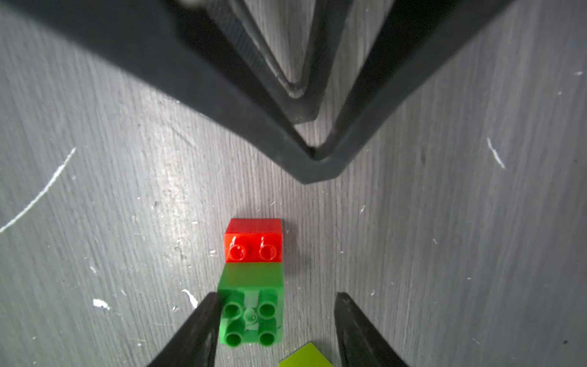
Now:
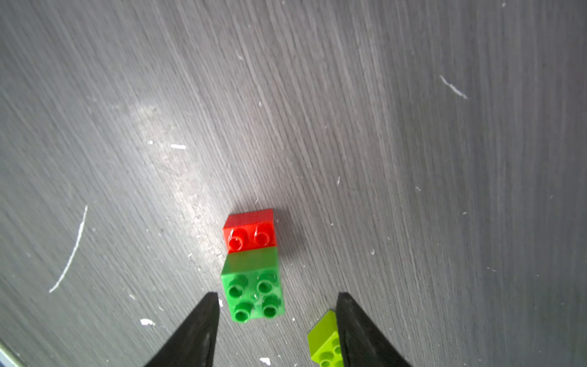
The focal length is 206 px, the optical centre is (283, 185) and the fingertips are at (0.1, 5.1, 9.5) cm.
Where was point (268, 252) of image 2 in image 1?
[274, 268]
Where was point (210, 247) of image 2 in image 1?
[205, 239]
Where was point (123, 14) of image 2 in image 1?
out of view
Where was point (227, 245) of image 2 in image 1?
[227, 251]
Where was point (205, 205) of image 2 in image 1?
[215, 190]
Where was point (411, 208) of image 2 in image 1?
[423, 258]
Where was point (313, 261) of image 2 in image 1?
[311, 285]
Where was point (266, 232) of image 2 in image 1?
[273, 245]
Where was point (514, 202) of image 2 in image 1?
[515, 281]
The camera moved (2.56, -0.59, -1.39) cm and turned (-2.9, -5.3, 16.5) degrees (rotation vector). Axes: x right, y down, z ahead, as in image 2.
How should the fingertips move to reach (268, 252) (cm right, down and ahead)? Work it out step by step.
Same point in image 1: (274, 268)
Lens distortion: small
Corrected for the turn = (274, 268) rotated by (2.9, 5.3, -16.5) degrees = (315, 253)
Disparity in x = 315 - 268 = 47 px
Pixels from centre = 315 - 283 = 32 px
Depth = (focal length × move right - pixels from centre × move ahead) / disparity = (206 × 2.56 - 32 × (-1.39)) / 47 = (527.36 - (-44.48)) / 47 = 571.84 / 47 = 12.2 cm
Right of the camera ≈ -0.9 cm
Down from the camera ≈ 3.7 cm
Offset = (right, down, depth) - fingertips = (-0.9, 3.7, 12.2) - (0.1, 5.1, 9.5) = (-1.0, -1.4, 2.7) cm
Between the fingers? no
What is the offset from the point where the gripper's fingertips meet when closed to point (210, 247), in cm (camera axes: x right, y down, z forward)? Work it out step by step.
Same point in image 1: (205, 239)
Lens distortion: small
Corrected for the turn = (205, 239) rotated by (2.9, 5.3, -16.5) degrees = (243, 243)
Disparity in x = 243 - 210 = 33 px
Pixels from centre = 243 - 283 = -40 px
Depth = (focal length × move right - pixels from centre × move ahead) / disparity = (206 × 2.56 - (-40) × (-1.39)) / 33 = (527.36 - 55.6) / 33 = 471.76 / 33 = 14.3 cm
Right of the camera ≈ -5.1 cm
Down from the camera ≈ 4.0 cm
Offset = (right, down, depth) - fingertips = (-5.1, 4.0, 14.3) - (0.1, 5.1, 9.5) = (-5.2, -1.1, 4.8) cm
Between the fingers? no
